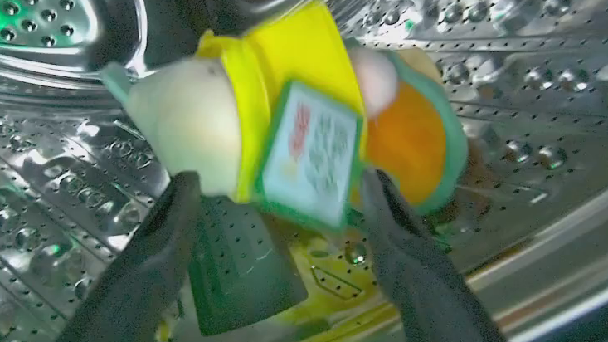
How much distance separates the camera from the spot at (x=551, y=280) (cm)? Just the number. 12.0
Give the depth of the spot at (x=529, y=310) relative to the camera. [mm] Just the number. 116
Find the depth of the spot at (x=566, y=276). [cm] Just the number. 11.8
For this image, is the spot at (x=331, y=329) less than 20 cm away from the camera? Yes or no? yes
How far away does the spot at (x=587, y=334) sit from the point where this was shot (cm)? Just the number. 10.6
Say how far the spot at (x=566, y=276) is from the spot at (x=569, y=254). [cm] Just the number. 0.8
